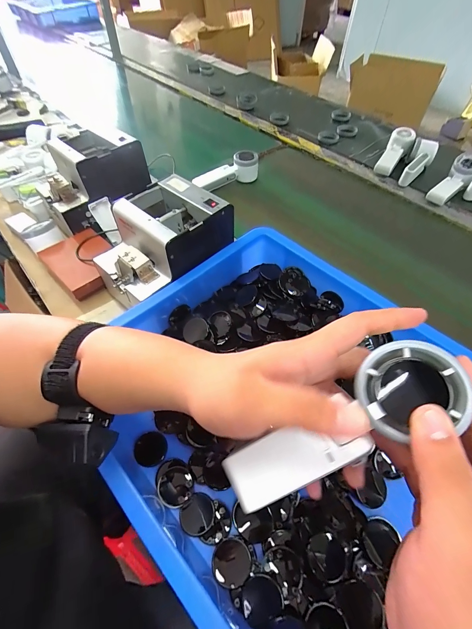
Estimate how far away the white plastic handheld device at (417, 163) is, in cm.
73.2
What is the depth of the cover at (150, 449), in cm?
35.0
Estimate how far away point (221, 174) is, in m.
0.69
